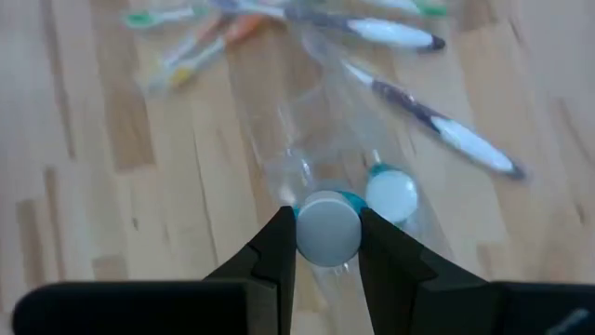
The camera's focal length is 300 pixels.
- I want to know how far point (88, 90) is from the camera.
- 11.7 inches
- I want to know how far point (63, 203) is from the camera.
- 11.8 inches
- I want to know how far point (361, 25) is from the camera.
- 8.6 inches
